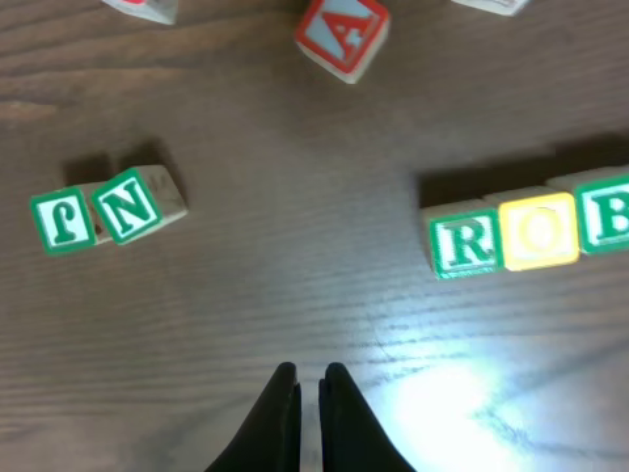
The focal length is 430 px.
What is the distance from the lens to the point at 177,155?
223mm

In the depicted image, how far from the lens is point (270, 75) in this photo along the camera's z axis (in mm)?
210

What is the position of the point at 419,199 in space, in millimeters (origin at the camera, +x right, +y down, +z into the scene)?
(52, -18, 213)

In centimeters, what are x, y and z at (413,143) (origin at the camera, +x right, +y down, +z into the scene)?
(4.8, -4.5, 20.8)

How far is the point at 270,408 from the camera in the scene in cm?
7.3

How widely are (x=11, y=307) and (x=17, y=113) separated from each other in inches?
4.57

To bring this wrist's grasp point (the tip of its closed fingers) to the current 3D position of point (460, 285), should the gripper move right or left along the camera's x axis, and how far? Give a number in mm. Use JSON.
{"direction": "right", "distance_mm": 77}

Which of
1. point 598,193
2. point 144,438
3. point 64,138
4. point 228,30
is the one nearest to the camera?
point 598,193

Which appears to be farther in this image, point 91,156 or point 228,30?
point 91,156

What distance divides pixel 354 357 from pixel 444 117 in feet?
0.436

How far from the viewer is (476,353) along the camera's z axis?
0.225m

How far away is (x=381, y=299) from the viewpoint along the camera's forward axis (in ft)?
0.740

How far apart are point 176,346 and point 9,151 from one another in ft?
0.475

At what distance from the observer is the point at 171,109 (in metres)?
0.219

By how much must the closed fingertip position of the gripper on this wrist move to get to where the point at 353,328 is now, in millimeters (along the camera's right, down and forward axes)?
(23, 16, 135)

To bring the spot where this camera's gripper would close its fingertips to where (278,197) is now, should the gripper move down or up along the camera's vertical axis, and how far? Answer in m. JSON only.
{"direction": "up", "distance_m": 0.054}

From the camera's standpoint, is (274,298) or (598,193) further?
(274,298)

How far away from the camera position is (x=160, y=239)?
0.767 feet

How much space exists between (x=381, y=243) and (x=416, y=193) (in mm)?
30

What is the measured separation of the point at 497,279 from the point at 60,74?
0.252 meters

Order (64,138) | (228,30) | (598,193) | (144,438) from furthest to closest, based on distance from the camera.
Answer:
(144,438)
(64,138)
(228,30)
(598,193)

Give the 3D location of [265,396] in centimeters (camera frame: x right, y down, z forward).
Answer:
(-0.9, 2.9, 7.8)

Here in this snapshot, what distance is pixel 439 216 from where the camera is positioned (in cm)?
18.5

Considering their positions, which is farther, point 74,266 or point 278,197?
point 74,266

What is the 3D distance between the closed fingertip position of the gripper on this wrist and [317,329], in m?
0.139

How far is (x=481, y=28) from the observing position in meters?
0.195

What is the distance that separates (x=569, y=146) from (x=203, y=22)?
185 millimetres
